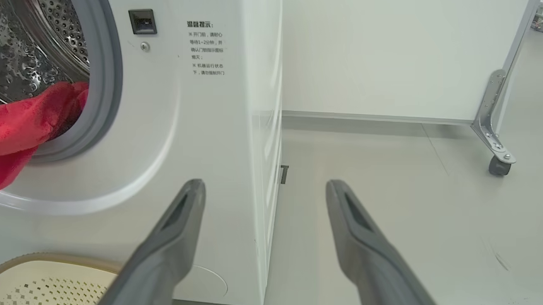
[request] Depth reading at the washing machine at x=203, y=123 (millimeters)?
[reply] 306 mm
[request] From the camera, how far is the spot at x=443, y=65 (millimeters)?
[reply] 863 mm
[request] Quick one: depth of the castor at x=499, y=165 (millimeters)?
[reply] 816 mm
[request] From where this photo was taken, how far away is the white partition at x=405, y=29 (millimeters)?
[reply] 827 mm
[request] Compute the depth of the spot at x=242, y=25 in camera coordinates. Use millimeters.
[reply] 263 mm
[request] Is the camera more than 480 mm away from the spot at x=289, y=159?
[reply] yes
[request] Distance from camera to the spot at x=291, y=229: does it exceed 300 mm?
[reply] yes
